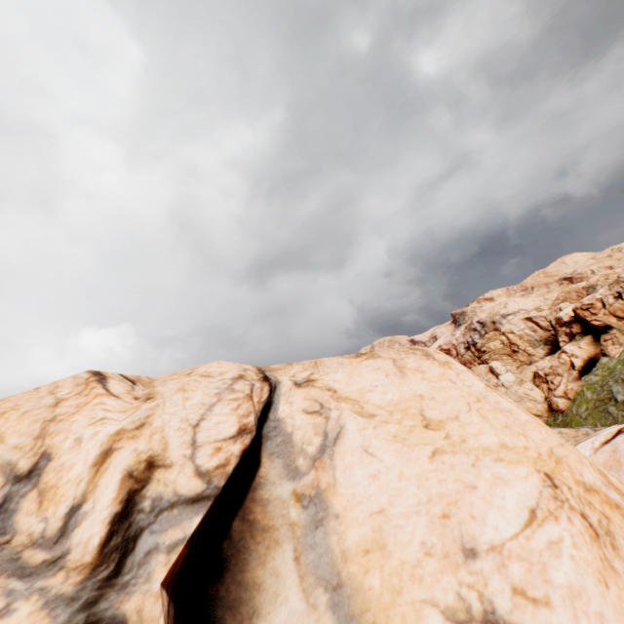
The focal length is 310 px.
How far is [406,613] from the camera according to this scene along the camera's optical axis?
4.55m

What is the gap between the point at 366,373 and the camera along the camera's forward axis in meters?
9.30

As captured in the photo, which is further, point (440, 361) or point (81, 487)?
point (440, 361)

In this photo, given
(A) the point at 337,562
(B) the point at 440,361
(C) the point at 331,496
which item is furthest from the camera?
(B) the point at 440,361

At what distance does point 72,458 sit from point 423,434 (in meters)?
6.70

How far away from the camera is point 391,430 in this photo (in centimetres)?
731

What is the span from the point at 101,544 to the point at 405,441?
570cm

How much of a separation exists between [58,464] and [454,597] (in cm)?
616

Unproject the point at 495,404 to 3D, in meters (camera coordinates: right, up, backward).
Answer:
(5.02, -2.51, -8.52)

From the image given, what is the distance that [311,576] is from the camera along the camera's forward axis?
16.1ft

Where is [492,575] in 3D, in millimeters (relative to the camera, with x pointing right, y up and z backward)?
(2876, -4194, -4961)

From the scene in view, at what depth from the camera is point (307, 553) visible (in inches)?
203

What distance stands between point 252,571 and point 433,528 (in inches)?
124

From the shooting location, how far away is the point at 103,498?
4.21 m

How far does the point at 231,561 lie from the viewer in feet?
16.1

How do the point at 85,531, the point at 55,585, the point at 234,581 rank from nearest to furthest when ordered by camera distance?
1. the point at 55,585
2. the point at 85,531
3. the point at 234,581

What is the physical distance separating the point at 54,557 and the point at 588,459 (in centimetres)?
1054

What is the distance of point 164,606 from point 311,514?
8.65 ft

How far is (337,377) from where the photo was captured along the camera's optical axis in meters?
8.93

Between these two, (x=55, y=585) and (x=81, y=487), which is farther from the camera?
(x=81, y=487)

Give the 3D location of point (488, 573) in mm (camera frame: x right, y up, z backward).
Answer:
(2825, -4179, -4980)

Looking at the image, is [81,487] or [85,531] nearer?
[85,531]

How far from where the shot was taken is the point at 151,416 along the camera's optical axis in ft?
17.8
